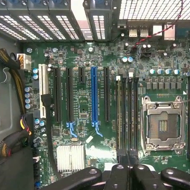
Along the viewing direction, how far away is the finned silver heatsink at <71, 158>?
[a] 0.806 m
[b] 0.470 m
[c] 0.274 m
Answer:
[c]
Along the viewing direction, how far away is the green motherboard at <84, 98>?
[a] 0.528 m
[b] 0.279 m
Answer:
[b]
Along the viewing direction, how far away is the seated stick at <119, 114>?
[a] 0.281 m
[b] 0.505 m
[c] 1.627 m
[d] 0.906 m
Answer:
[a]
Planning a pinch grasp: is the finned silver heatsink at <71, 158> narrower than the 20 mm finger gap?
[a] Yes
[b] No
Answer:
[b]
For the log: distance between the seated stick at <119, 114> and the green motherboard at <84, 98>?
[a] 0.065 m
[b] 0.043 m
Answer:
[a]
